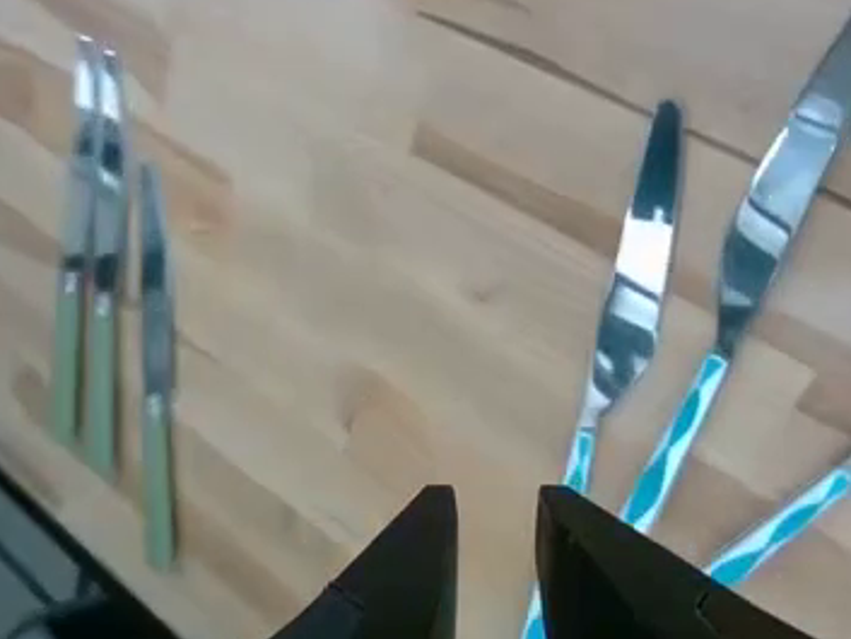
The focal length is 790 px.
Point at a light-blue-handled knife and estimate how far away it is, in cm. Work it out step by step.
Location: (818, 129)
Edges: (734, 226), (788, 253)
Apparent span = sqrt((788 - 734)**2 + (253 - 226)**2) = 60 px
Real span ~ 1.7 cm
Depth = focal length * real span / apparent span = 790 * 1.7 / 60 = 22.4 cm
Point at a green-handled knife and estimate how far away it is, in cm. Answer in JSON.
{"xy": [155, 225], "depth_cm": 36.7}
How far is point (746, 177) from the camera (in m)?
0.22
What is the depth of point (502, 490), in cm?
30.4
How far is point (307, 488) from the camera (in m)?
0.36
